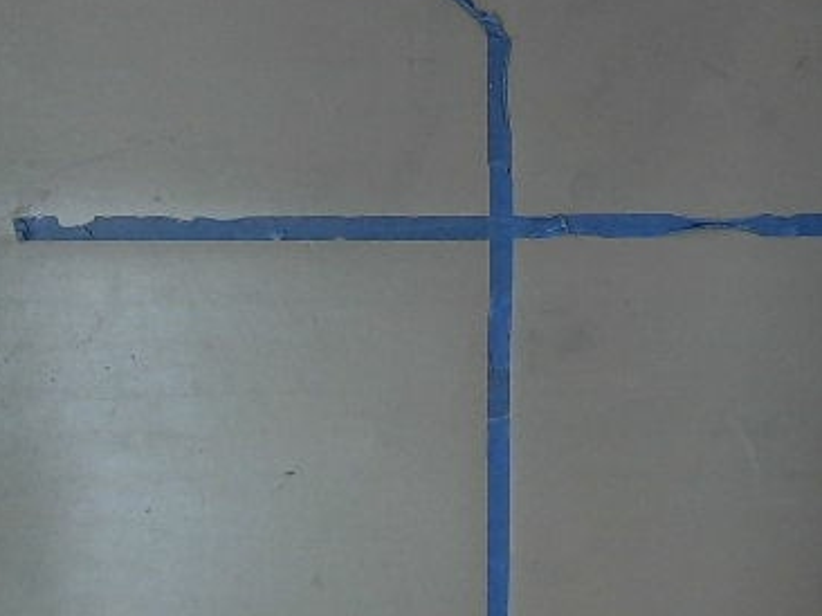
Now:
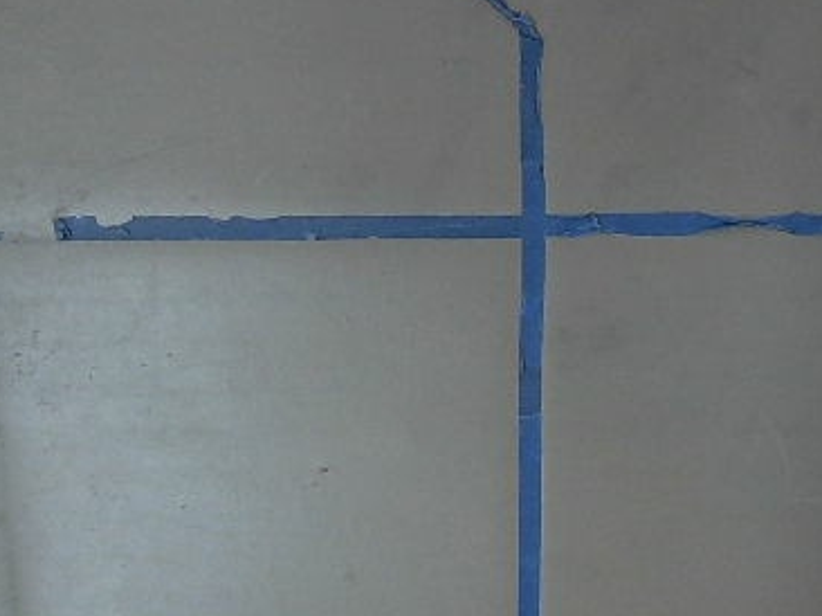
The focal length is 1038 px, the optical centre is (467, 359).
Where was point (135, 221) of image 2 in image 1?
[97, 221]
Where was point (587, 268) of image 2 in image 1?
[555, 270]
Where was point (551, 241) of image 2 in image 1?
[518, 242]
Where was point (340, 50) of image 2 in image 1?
[305, 49]
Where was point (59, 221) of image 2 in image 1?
[19, 221]
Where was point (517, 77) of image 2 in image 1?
[484, 77]
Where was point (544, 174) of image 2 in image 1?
[511, 175]
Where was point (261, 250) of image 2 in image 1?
[226, 251]
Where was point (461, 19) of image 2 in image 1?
[427, 18]
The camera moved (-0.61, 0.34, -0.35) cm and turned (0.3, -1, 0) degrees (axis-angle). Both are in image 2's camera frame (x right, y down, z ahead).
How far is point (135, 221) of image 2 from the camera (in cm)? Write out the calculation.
Match in image 1: (97, 221)
Lens distortion: small
With the camera's turn undone = (97, 221) rotated by (-0.3, 1, 0) degrees = (118, 227)
Disparity in x = 118 - 135 = -17 px
Pixels from centre = 118 - 467 = -349 px
Depth = (focal length * move right - pixels from centre * move ahead) / disparity = (1038 * (-0.61) - (-349) * (-0.35)) / (-17) = (-633.18 - 122.15) / (-17) = -755.33 / (-17) = 44.4 cm
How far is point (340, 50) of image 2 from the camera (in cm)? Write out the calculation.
Match in image 1: (305, 49)
Lens distortion: small
With the camera's turn undone = (305, 49) rotated by (-0.3, 1, 0) degrees = (324, 56)
Disparity in x = 324 - 340 = -16 px
Pixels from centre = 324 - 467 = -143 px
Depth = (focal length * move right - pixels from centre * move ahead) / disparity = (1038 * (-0.61) - (-143) * (-0.35)) / (-16) = (-633.18 - 50.05) / (-16) = -683.23 / (-16) = 42.7 cm
